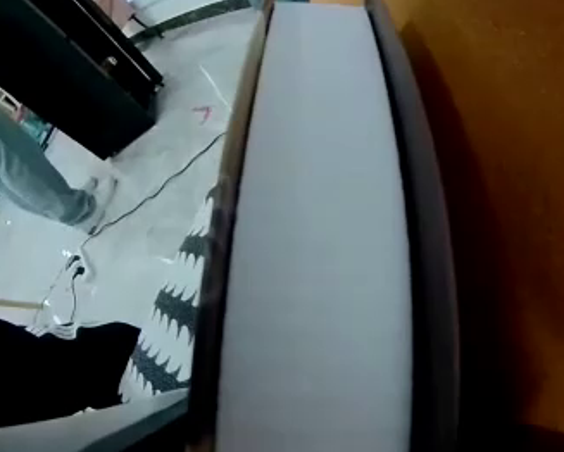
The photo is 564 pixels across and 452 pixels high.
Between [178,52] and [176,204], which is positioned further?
[178,52]

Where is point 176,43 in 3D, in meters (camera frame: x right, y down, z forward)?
(-0.615, -1.084, 1.343)

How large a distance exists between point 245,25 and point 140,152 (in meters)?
0.839

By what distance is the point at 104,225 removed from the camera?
2.997ft

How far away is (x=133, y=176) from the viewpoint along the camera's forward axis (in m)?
0.955

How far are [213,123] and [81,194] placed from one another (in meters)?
0.633

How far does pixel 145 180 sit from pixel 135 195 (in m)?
0.069

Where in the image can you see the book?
(311, 249)

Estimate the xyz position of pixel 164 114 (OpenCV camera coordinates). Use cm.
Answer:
(-50.3, -48.7, 104.6)

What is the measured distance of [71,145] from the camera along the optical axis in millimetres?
1326

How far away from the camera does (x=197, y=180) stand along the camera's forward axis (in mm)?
822

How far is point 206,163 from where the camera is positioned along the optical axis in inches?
32.97

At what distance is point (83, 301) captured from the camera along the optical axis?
2.664ft

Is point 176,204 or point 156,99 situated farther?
point 156,99

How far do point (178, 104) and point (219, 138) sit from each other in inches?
14.78

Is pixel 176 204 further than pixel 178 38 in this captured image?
No

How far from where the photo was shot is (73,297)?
83.8cm

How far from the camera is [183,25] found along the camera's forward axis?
144.7 centimetres
